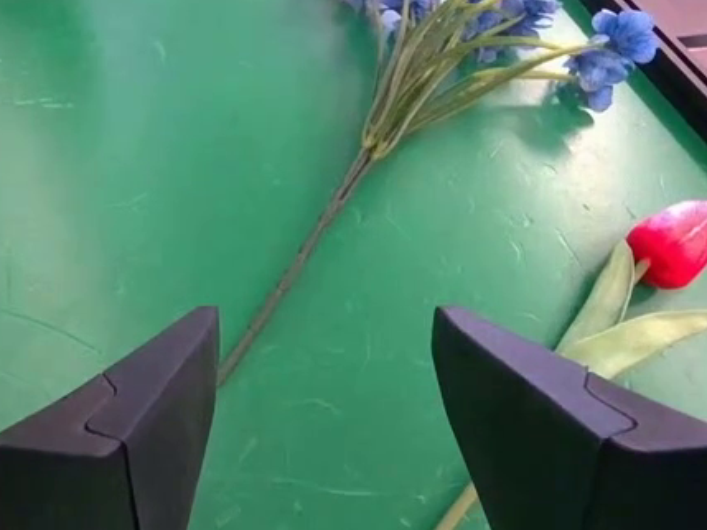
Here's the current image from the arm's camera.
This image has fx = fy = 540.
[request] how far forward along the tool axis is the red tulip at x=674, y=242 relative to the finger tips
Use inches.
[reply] roughly 4.6 inches
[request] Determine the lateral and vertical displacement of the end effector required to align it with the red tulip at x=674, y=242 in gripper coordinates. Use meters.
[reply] right by 0.154 meters; down by 0.025 meters
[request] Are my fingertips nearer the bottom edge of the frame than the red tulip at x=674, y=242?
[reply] yes
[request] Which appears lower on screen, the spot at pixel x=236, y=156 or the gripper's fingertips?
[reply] the gripper's fingertips
